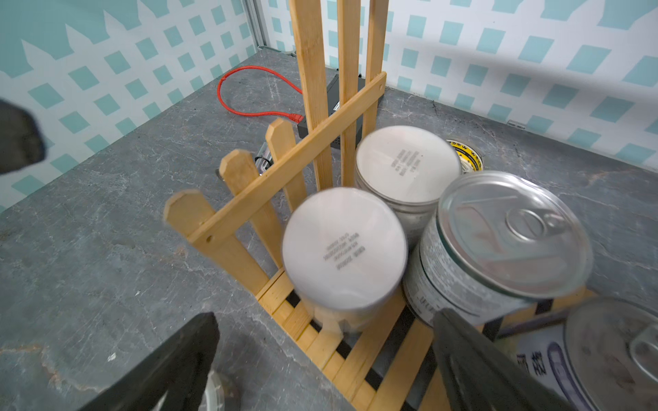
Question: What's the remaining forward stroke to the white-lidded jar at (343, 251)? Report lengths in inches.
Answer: Roughly 2.4 inches.

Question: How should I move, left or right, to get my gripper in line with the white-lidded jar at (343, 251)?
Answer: Right.

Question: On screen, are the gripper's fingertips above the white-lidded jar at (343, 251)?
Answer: No.

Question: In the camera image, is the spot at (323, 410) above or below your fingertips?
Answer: Below.

